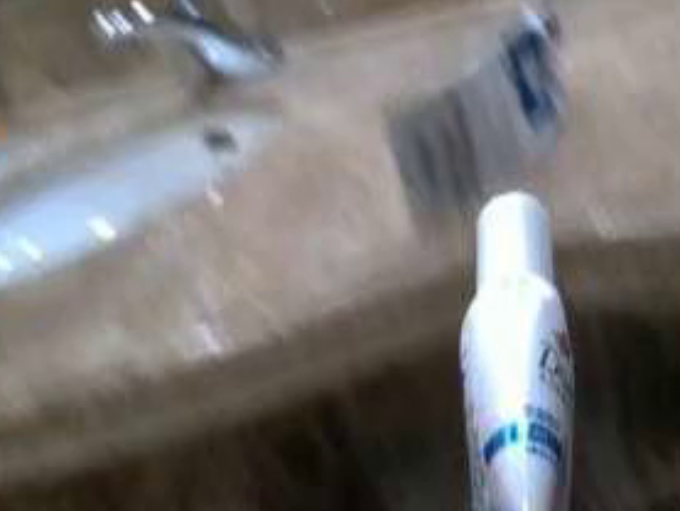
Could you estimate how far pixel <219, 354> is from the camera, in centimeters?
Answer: roughly 39.5 centimeters
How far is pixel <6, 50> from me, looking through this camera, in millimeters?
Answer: roughly 1313 millimeters
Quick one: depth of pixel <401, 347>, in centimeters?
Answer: roughly 37.7 centimeters
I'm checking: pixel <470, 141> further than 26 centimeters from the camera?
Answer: yes
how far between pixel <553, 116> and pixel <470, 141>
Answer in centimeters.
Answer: roughly 7.9 centimeters
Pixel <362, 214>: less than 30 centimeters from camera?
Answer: no
